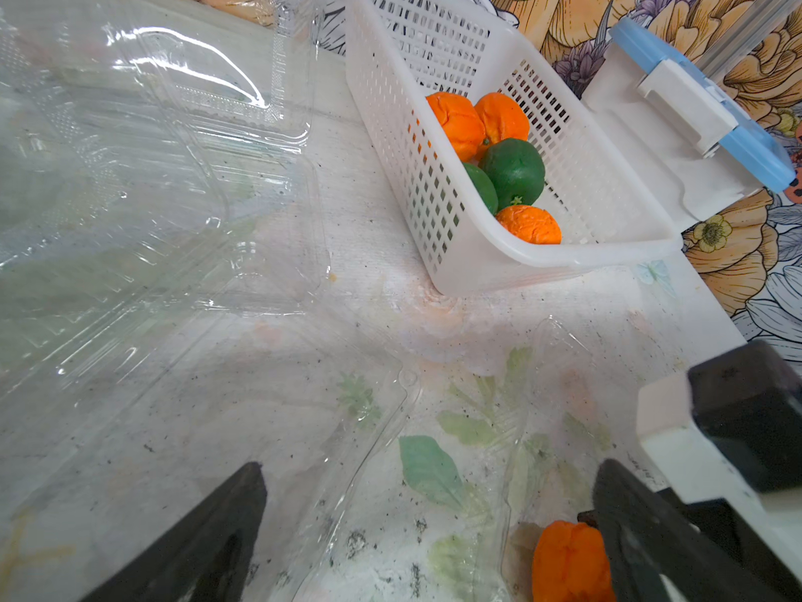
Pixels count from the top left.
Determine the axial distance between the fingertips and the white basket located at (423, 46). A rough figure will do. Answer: 40 centimeters
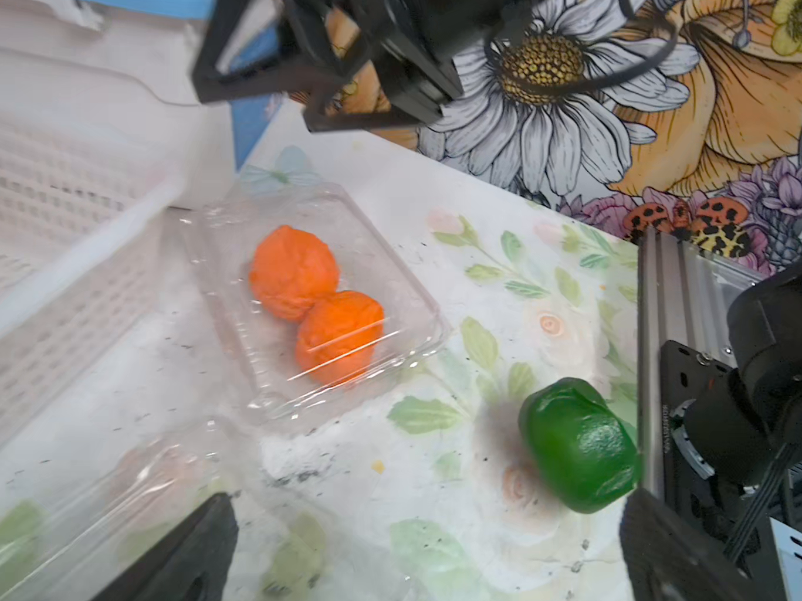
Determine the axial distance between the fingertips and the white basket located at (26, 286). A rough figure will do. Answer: 8 centimeters
